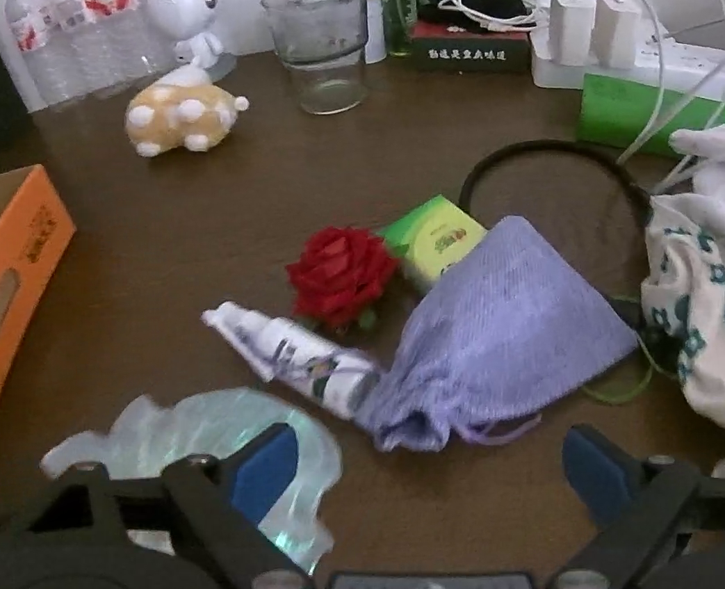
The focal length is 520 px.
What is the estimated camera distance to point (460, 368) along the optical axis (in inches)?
8.59

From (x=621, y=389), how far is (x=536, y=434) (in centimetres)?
5.0

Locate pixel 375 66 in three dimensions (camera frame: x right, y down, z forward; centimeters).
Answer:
(0.7, -22.8, 48.4)

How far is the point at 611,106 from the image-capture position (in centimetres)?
33.9

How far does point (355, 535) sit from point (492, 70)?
411 millimetres

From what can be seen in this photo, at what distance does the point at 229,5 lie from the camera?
52.0 centimetres

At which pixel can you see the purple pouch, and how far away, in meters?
(503,336), 0.224 meters

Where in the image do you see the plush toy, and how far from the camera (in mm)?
[176,119], 403 mm

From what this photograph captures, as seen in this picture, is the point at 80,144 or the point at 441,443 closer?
the point at 441,443

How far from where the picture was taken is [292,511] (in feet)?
0.587

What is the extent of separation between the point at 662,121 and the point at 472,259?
0.212 metres

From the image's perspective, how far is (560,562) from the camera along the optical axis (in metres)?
0.188

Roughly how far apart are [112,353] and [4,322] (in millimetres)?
100

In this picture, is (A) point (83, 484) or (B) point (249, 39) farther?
(B) point (249, 39)

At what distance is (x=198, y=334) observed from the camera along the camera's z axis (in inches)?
11.90

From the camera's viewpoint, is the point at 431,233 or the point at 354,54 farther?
the point at 354,54

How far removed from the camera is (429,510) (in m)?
0.215

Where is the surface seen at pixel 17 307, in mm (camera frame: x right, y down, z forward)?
(-257, 7, 320)

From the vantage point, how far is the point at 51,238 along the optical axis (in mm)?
362

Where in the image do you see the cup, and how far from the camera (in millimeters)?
(320, 44), 376 millimeters

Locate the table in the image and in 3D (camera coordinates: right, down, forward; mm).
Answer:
(225, 196), at (-106, -74, 383)
